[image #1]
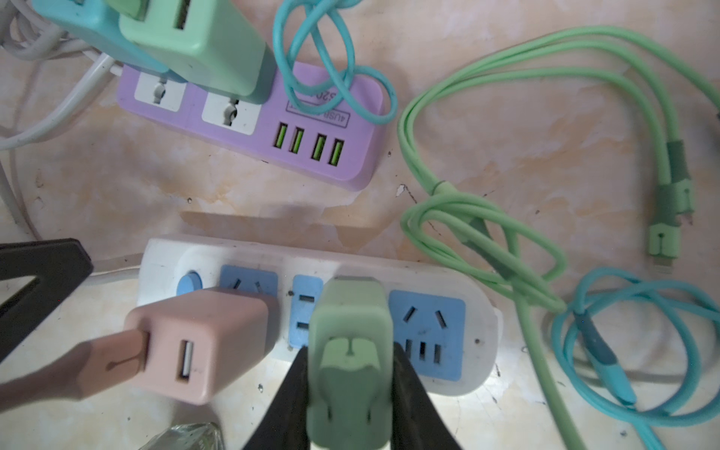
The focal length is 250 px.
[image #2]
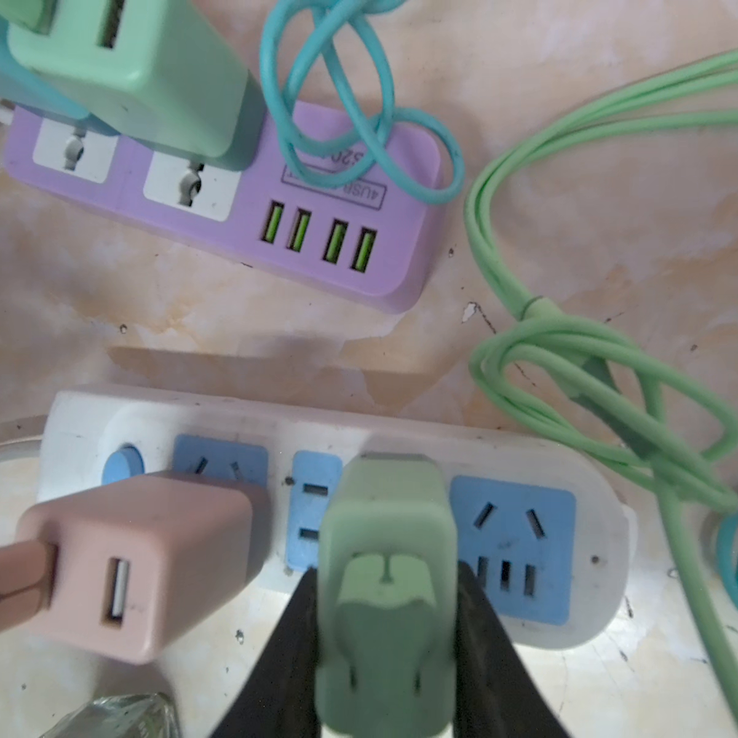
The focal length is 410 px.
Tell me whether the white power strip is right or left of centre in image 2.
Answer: right
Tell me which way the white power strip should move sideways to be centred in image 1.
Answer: left
